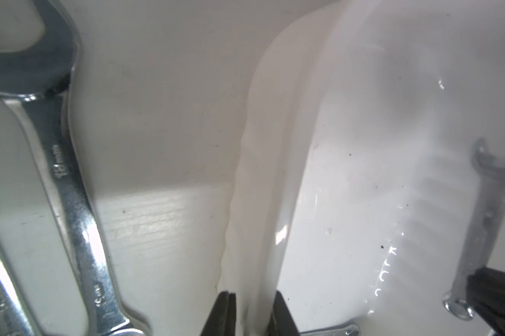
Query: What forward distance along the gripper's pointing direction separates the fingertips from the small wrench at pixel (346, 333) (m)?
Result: 0.059m
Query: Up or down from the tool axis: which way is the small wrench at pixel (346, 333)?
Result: down
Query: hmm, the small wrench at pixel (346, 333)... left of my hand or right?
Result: right
